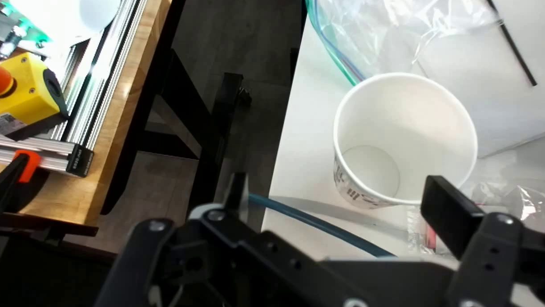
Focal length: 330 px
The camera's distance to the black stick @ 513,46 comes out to 34.5 cm.
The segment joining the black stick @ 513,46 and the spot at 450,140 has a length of 20.9 cm.
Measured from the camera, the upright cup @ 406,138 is 27.4 cm away.
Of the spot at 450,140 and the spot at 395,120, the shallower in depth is the spot at 450,140.
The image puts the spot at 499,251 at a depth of 9.1 cm.
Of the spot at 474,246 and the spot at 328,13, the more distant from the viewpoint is the spot at 328,13.
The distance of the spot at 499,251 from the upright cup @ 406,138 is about 19.4 cm.
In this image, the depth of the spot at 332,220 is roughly 30.0 cm.
